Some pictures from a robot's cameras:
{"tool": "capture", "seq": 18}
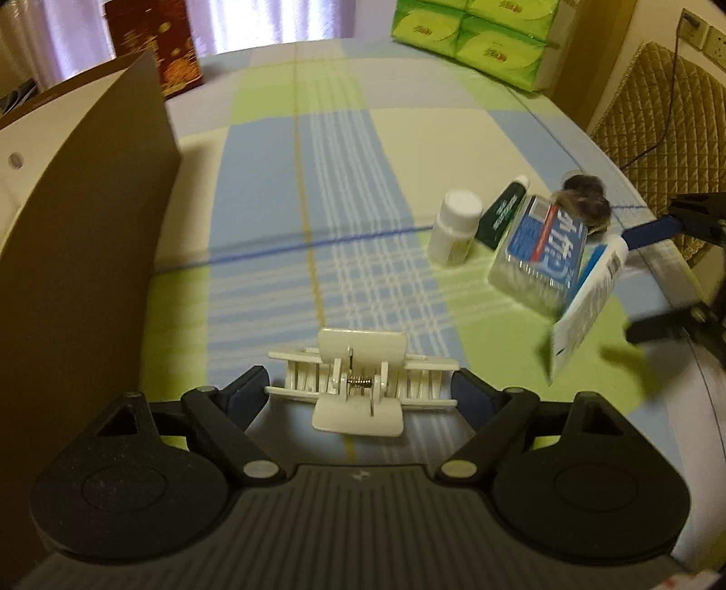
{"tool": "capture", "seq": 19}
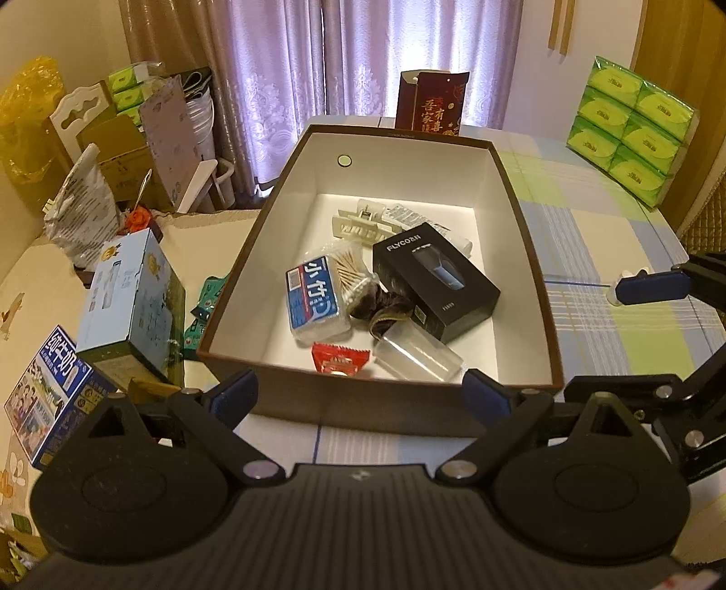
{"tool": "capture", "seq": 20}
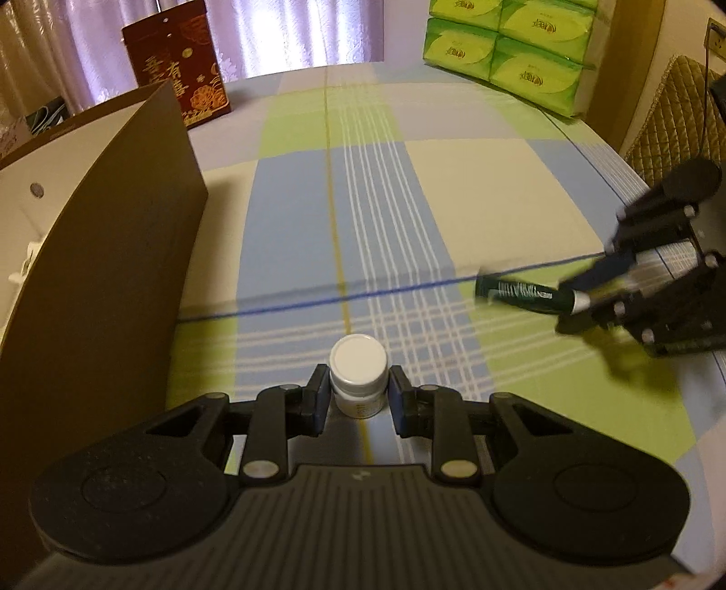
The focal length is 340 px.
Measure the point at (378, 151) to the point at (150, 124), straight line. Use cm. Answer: Roughly 20.8 centimeters.
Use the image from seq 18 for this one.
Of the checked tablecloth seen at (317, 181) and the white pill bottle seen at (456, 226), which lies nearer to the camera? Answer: The white pill bottle.
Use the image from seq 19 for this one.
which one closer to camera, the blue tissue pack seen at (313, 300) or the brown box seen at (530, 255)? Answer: The brown box.
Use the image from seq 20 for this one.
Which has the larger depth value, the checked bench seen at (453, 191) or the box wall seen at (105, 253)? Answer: The checked bench.
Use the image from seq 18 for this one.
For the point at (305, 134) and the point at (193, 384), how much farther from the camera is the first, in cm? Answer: Roughly 12.5 centimeters.
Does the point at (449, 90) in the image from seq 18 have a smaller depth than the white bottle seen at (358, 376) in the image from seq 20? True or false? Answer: False.
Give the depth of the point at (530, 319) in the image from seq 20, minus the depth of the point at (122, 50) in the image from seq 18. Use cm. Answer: -4.1 centimeters.
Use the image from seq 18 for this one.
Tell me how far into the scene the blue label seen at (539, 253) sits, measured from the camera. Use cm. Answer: Roughly 19.0 centimeters.
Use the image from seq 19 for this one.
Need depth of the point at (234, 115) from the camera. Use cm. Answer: Roughly 138.6 centimeters.
